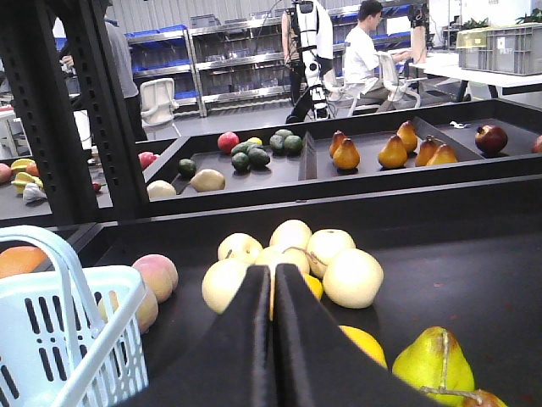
**Question:** Which half of the photo would you search to find the yellow-green pear, left or right?
**Answer:** right

**Question:** Moving the basket seen at (96, 355) the greatest distance sideways to touch a side border, which border, right or left, would it touch?
**Answer:** right

